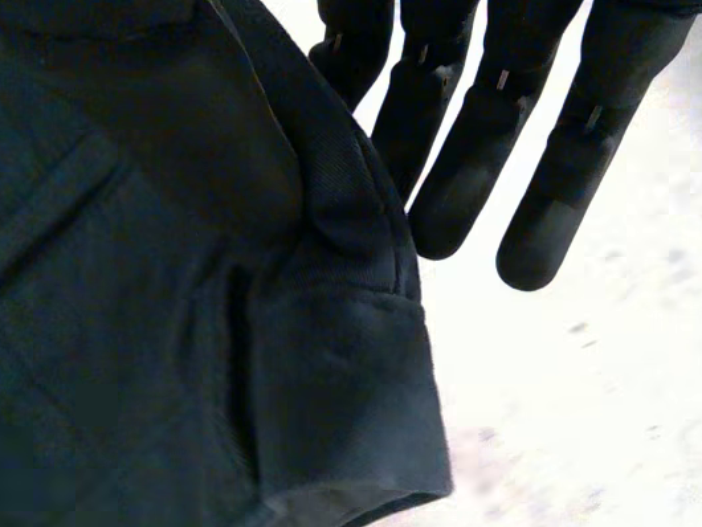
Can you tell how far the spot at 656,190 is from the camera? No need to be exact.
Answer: 78 centimetres
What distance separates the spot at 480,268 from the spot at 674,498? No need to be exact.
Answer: 35 centimetres
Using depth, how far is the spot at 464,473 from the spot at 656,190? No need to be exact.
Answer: 54 centimetres
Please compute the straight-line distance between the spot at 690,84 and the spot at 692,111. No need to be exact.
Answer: 7 centimetres
